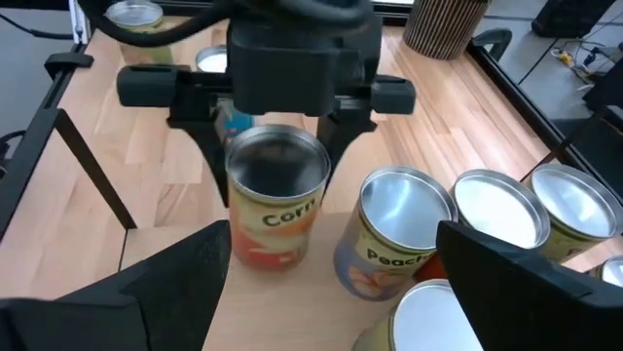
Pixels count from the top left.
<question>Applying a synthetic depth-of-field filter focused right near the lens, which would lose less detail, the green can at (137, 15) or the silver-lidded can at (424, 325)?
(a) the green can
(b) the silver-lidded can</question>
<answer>(b) the silver-lidded can</answer>
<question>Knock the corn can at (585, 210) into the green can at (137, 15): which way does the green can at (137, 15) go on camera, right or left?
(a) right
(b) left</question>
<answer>(b) left</answer>
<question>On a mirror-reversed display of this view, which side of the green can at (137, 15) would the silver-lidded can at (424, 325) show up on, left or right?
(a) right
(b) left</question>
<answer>(b) left</answer>
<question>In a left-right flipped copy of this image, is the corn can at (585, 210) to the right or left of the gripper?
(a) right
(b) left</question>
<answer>(b) left</answer>
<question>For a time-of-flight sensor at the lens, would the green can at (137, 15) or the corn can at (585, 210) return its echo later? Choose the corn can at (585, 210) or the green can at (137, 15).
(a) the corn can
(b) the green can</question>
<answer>(b) the green can</answer>
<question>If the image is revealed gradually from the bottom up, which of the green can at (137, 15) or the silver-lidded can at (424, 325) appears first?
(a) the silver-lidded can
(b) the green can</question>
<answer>(a) the silver-lidded can</answer>
